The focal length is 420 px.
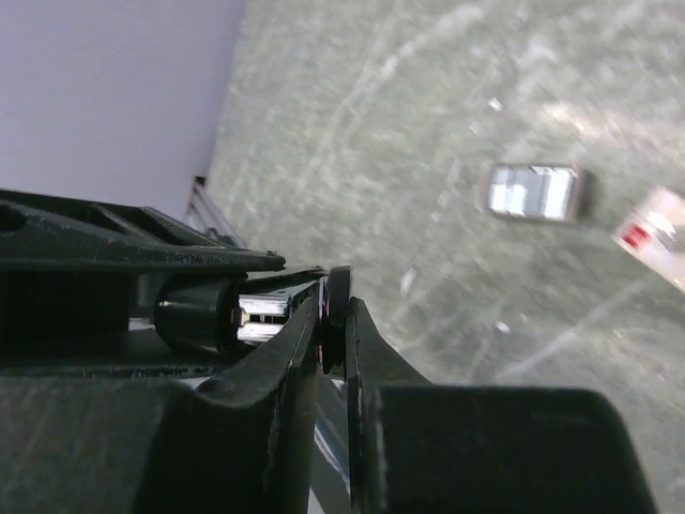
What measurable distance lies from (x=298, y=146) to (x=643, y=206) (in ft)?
1.18

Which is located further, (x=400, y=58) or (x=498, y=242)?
(x=400, y=58)

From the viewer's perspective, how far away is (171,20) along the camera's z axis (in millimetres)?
619

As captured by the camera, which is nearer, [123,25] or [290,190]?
[290,190]

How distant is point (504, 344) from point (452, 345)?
4.1 cm

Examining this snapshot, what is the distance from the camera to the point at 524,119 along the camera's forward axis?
255mm

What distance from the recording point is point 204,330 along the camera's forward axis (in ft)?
0.43

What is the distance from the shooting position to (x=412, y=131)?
330mm

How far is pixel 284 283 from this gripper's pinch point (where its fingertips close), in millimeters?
23

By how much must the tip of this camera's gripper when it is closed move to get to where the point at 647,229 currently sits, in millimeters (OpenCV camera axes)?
(138, -30, 37)

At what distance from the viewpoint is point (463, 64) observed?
0.29 metres

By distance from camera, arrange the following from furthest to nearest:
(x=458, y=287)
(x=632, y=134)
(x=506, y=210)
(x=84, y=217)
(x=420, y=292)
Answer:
(x=420, y=292)
(x=458, y=287)
(x=506, y=210)
(x=632, y=134)
(x=84, y=217)

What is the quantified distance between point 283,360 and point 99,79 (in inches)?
26.95

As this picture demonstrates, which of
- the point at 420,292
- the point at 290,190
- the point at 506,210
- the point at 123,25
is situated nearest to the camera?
the point at 506,210

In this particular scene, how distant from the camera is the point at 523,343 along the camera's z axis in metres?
0.25

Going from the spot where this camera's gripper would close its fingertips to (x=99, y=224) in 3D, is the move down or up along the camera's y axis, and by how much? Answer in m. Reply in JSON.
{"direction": "up", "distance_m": 0.030}

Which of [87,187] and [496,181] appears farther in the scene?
[87,187]

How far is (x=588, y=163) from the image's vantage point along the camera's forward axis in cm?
22.4

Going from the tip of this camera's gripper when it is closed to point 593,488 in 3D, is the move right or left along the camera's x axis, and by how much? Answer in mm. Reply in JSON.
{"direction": "right", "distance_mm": 22}

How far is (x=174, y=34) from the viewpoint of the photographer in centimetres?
63.0

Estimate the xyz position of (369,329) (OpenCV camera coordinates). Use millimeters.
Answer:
(5, 20, 112)

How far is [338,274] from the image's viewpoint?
0.14 metres

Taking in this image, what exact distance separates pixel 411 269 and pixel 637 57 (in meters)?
0.19

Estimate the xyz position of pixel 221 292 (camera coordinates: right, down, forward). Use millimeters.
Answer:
(-41, 12, 132)

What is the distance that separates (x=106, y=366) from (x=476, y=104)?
0.26m

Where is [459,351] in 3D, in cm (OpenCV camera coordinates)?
(7.4, 6.5, 28.3)

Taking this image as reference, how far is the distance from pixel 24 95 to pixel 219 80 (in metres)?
0.27
